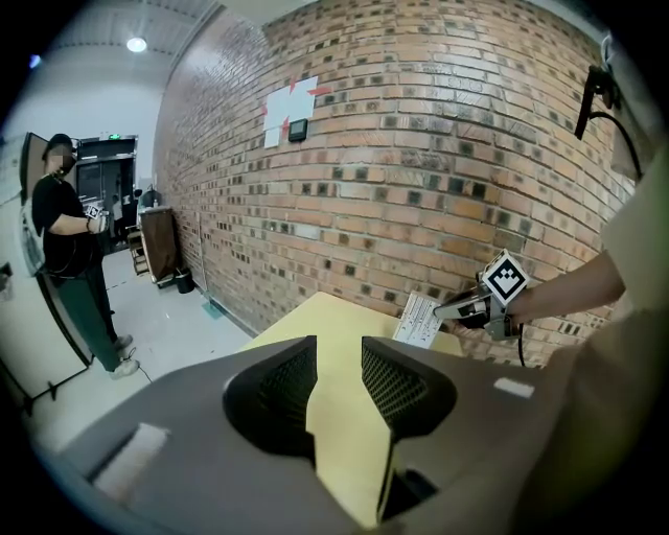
Along the camera's viewing axis, the card at 420,321 is 32.7 centimeters out.
Looking at the point at 292,273 and the point at 210,216, what sits nearer the lens is the point at 292,273.
The point at 406,333 lies at roughly 34.4 centimeters from the camera.
